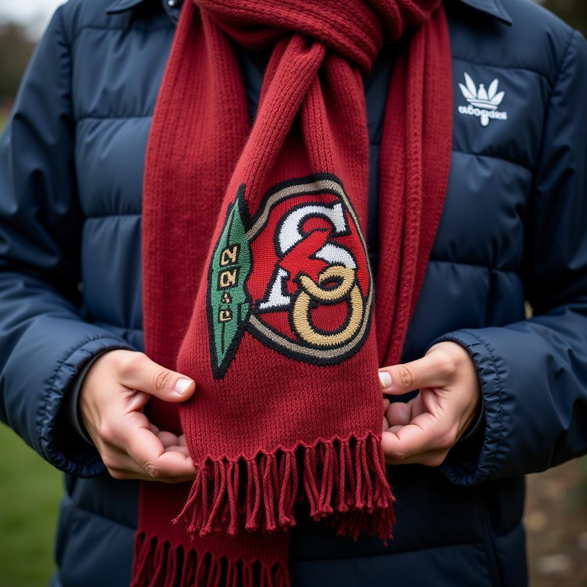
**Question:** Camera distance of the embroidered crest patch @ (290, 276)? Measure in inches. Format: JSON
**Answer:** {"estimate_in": 31.2}

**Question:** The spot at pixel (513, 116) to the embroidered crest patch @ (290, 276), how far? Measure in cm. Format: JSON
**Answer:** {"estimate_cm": 28.7}

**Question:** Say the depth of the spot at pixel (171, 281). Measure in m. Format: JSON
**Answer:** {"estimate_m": 0.877}

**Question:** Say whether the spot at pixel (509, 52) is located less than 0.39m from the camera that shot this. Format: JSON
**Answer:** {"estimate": false}

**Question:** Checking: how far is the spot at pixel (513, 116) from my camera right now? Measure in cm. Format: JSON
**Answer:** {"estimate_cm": 88.9}

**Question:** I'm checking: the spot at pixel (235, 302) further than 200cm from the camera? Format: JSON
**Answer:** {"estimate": false}

